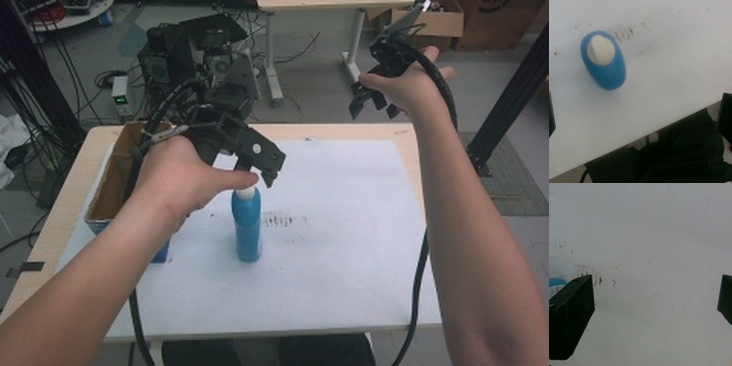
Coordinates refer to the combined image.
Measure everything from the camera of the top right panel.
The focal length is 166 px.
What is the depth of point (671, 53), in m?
0.390
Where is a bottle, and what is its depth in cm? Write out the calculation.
Position in the image: (605, 63)
Edges: (587, 68), (621, 51)
Span in the image = √((621 − 587)² + (68 − 51)²) = 38 px
True span ≈ 4.8 cm
Distance from the camera = focal length × true span ÷ span in the image = 166 × 4.8 ÷ 38 = 21.0 cm
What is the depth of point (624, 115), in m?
0.386
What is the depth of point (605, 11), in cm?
37.7
